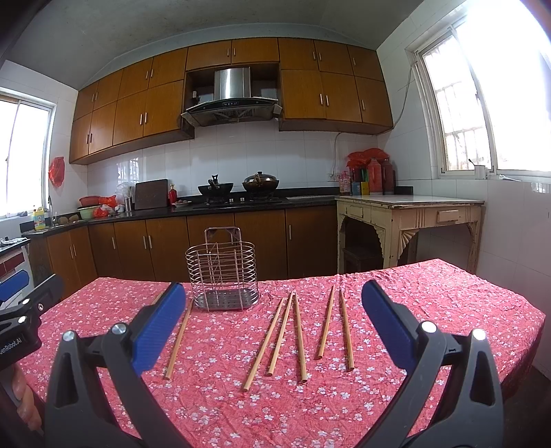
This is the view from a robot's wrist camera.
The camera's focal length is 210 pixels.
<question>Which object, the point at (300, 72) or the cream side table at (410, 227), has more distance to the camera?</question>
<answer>the point at (300, 72)</answer>
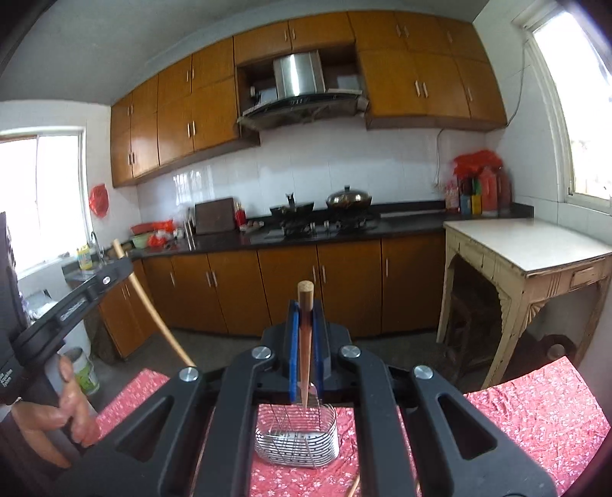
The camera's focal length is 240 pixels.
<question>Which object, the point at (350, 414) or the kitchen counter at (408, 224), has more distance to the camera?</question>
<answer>the kitchen counter at (408, 224)</answer>
